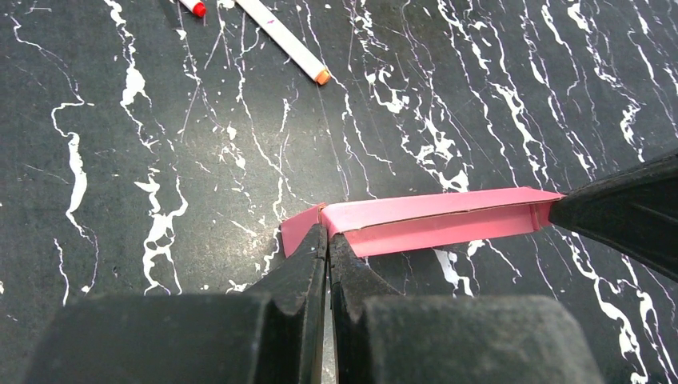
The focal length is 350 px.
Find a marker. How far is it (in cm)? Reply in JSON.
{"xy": [281, 38], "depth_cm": 26.0}
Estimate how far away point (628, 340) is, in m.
0.290
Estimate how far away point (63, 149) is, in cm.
19.9
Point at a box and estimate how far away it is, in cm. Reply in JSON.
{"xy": [432, 220], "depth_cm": 16.1}
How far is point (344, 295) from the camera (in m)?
0.078
